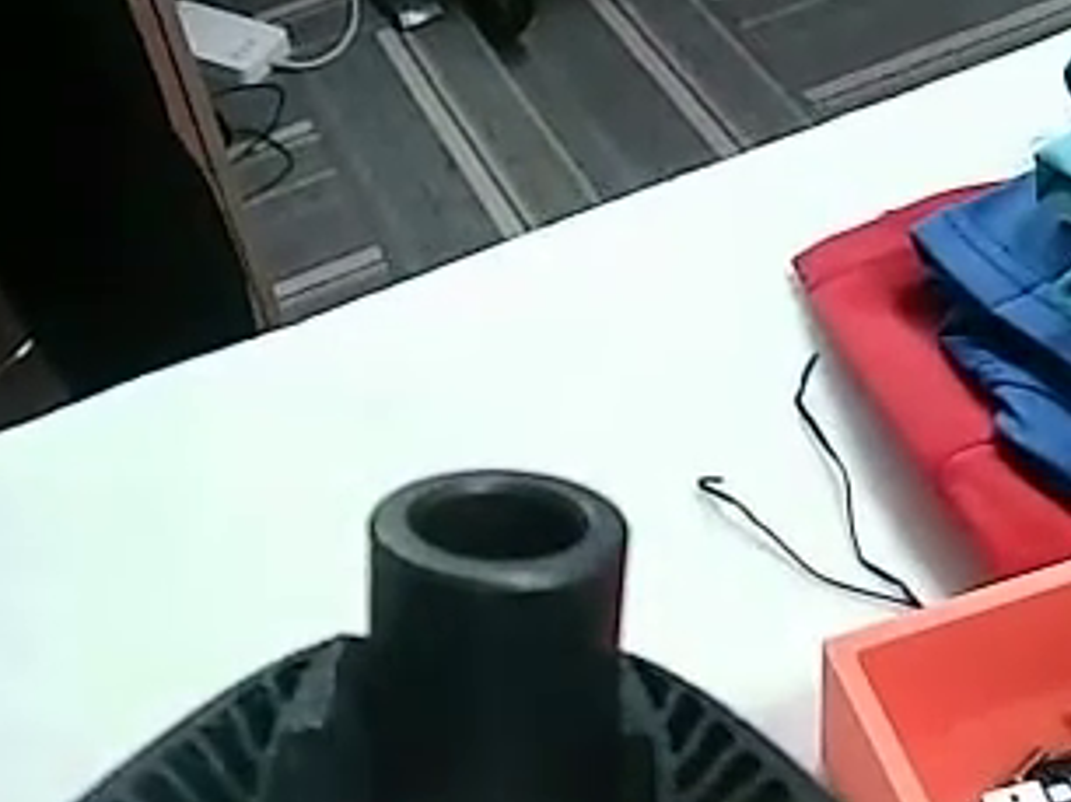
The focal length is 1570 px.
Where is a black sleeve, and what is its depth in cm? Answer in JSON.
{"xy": [495, 670], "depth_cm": 12.0}
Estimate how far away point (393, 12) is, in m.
1.965
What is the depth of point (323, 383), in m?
0.473
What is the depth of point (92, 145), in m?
1.009
